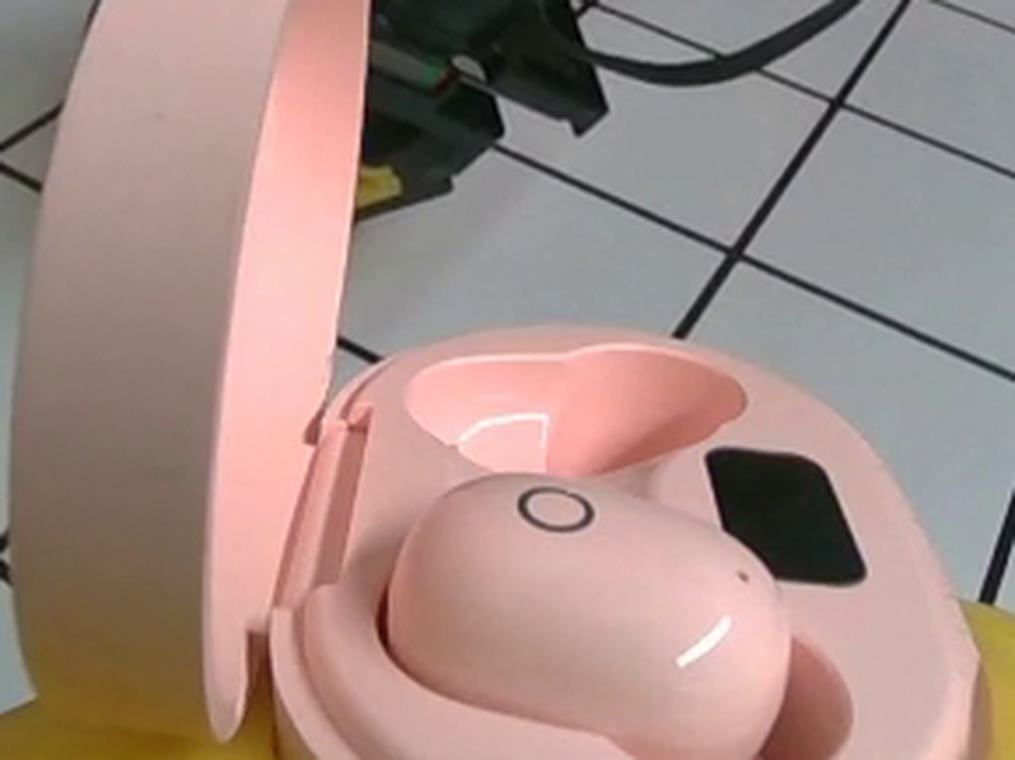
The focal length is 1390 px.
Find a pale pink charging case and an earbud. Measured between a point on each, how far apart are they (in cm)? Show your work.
Pale pink charging case: at (218, 513), depth ~ 6.2 cm
Earbud: at (568, 604), depth ~ 6.7 cm
Difference across the image ~ 1.7 cm
Depth difference = 6.7 - 6.2 = 0.5 cm
Total distance = sqrt(difference across the image**2 + depth difference**2) = sqrt(1.7**2 + 0.5**2) = 1.8 cm
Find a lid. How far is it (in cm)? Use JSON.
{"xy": [180, 323], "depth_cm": 6.1}
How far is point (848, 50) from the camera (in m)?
0.53
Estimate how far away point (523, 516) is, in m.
0.07
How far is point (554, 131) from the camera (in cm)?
45.6
